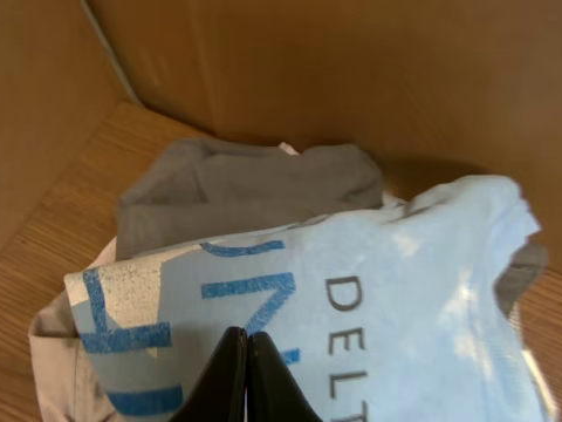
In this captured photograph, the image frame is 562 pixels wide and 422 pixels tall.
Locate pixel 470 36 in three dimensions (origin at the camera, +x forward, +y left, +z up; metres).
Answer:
(0.189, -0.090, 0.083)

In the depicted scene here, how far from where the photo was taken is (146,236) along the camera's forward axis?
0.25 meters

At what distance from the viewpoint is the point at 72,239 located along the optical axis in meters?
0.32

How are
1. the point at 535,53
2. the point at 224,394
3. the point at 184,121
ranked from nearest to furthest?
the point at 224,394
the point at 535,53
the point at 184,121

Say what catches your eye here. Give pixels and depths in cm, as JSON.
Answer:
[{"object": "grey fabric garment", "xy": [248, 186], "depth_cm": 26.9}]

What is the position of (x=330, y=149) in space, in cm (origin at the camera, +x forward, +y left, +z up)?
(28.2, -3.5, 4.5)

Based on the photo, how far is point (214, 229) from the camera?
0.827ft

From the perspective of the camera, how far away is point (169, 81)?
1.094ft

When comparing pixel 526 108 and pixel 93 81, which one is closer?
pixel 526 108

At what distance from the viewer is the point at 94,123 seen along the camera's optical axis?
36.0 centimetres

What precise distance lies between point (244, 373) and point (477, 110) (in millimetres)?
211

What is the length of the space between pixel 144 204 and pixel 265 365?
0.23 meters

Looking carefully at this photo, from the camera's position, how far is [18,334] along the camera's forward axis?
286 mm

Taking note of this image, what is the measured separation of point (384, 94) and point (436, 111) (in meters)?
0.03

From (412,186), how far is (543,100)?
0.394 ft

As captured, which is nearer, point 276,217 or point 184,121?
point 276,217

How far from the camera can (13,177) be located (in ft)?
0.96

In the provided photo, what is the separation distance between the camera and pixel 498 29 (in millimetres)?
181
